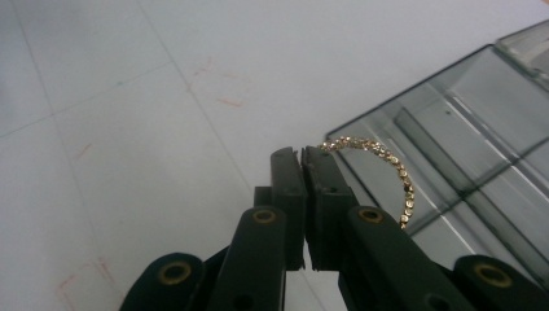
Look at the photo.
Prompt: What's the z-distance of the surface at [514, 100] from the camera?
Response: 19.4 centimeters

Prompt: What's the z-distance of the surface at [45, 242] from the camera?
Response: 16.2 centimeters

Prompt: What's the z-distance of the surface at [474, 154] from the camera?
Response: 18.1 centimeters

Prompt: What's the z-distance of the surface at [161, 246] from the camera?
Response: 16.1 centimeters

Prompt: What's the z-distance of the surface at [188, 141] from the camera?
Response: 18.8 centimeters

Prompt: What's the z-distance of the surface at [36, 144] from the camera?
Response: 18.7 centimeters

